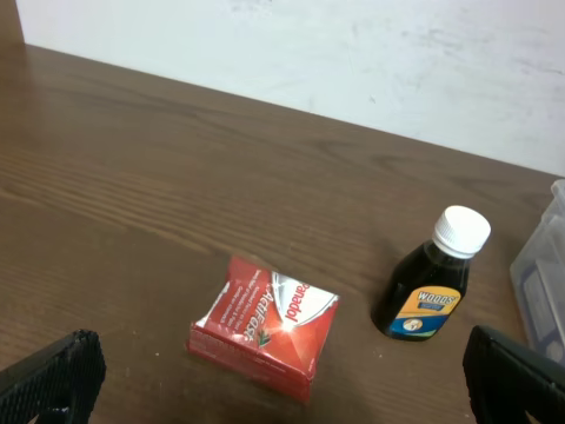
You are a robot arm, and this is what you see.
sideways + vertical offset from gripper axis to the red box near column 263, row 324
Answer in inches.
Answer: Left: 0.3 inches / down: 4.0 inches.
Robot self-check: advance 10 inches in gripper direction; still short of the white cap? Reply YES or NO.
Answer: NO.
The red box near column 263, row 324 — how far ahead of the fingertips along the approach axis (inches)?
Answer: 4.7 inches.
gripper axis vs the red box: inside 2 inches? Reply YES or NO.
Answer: NO.
